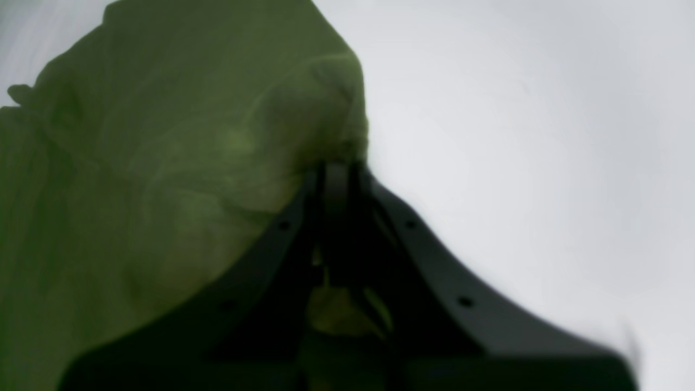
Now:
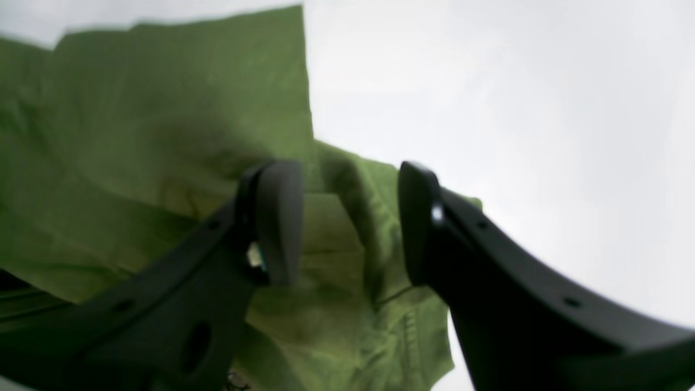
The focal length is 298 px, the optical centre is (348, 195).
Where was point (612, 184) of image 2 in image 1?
out of view
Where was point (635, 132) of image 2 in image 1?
out of view
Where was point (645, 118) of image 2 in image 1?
out of view
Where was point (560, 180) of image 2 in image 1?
out of view
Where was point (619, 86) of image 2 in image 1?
out of view
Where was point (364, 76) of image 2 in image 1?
out of view
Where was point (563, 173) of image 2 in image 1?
out of view
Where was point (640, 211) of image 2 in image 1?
out of view
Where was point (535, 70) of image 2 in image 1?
out of view
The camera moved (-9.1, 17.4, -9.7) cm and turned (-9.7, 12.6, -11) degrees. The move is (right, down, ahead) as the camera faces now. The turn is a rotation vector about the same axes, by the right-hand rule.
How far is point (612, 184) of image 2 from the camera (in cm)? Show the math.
In image 1: out of view, so can't triangulate
Depth by eye ≈ 19.7 cm
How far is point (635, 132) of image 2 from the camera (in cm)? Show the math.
In image 1: out of view, so can't triangulate
Depth by eye ≈ 19.9 cm
